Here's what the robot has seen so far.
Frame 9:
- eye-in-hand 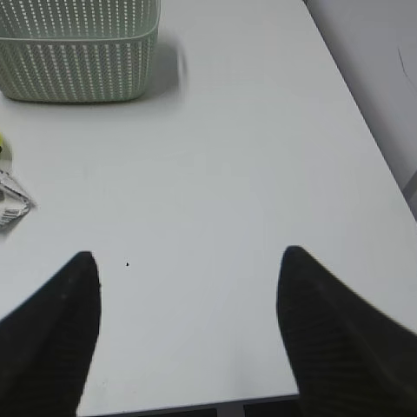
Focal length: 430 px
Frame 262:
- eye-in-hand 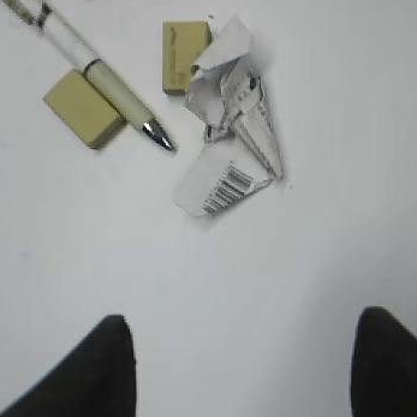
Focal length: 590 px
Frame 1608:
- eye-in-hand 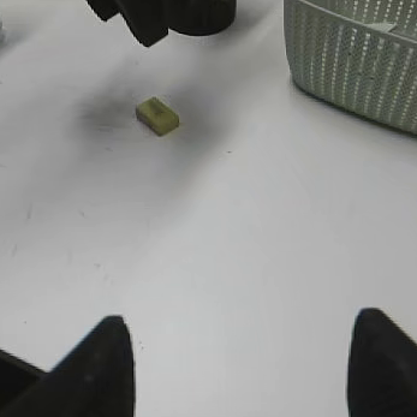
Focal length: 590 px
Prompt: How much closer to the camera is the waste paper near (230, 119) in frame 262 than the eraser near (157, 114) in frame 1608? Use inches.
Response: 8.5 in.

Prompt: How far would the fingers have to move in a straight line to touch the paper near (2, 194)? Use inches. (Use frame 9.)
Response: About 13.7 in.

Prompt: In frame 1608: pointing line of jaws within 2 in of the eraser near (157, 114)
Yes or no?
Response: No.

